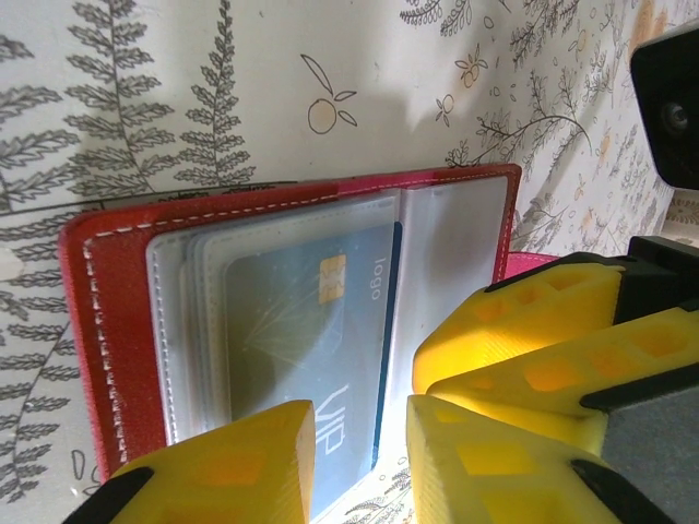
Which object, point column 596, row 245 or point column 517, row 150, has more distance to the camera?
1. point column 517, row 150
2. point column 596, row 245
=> 2
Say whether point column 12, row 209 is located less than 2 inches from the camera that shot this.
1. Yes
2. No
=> 2
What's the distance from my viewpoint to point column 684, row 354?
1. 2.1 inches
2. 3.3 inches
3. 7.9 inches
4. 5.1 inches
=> 2
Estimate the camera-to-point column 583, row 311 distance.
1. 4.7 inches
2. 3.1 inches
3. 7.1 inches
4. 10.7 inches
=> 1
